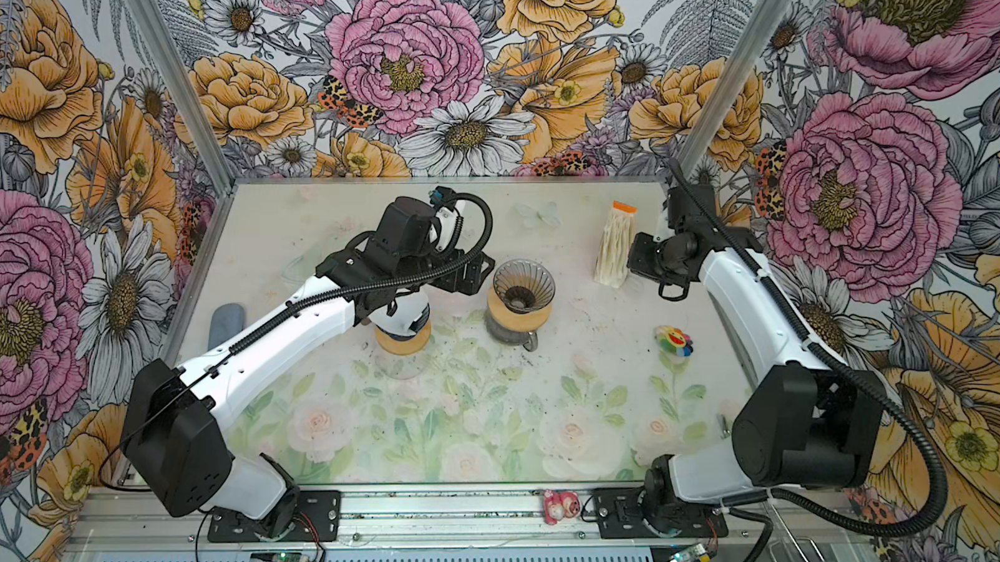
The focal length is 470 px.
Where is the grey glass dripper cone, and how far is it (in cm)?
(528, 287), 89.7 cm
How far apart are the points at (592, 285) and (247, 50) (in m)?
0.893
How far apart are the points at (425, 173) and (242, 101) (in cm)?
47.7
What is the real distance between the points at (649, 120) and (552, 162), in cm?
24.9
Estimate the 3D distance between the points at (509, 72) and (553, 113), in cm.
16.5
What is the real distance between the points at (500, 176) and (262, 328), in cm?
90.9
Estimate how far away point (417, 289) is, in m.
0.677
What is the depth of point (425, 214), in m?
0.600
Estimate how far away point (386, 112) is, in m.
1.119
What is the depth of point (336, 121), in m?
1.142
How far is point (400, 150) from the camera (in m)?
1.207
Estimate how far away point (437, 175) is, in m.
1.278
